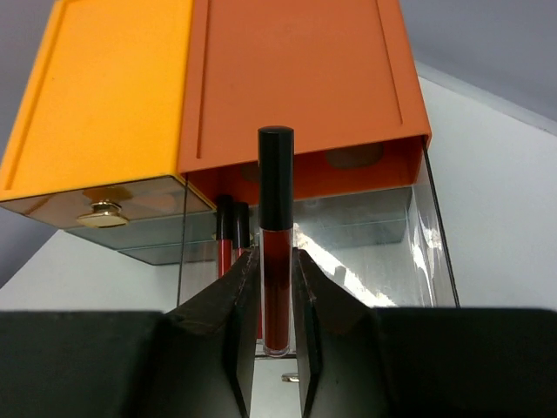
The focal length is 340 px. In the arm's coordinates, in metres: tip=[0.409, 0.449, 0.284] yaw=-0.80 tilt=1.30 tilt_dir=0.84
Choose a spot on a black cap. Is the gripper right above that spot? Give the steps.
Black cap: at (275, 219)
Going straight down, the gripper lands at: (275, 255)
Error right in the picture ≈ 0.006 m
Error up in the picture ≈ 0.006 m
Picture right, in the arm's axes = (cos(yaw), sin(yaw)) = (cos(-0.80), sin(-0.80)) = (0.697, -0.717)
Picture up, in the arm's axes = (-sin(yaw), cos(yaw)) = (0.717, 0.697)
Move = error right × picture right + error up × picture up = 0.006 × (0.697, -0.717) + 0.006 × (0.717, 0.697) = (0.008, 0.000) m
New position = tip + move = (0.409, 0.449) + (0.008, 0.000) = (0.417, 0.449) m
Distance to move = √(0.008² + 0.000²) = 0.008 m
Lined up (within 0.02 m)? 0.008 < 0.02, so yes
